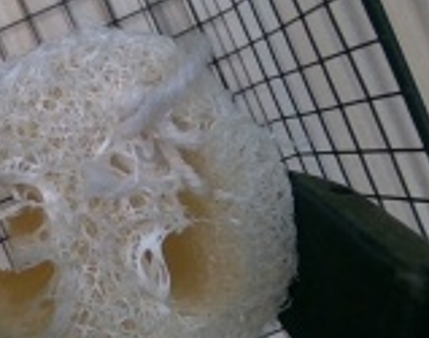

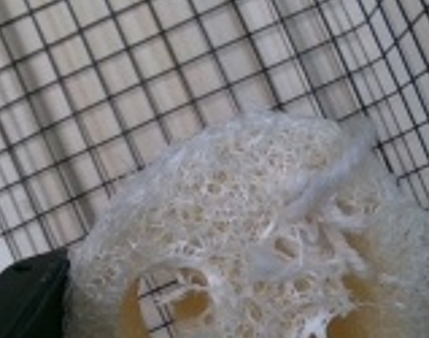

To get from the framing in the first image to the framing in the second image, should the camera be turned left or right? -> Left.
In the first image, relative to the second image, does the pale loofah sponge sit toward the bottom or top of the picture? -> Top.
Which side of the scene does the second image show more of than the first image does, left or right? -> Left.
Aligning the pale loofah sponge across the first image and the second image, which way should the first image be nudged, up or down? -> Down.
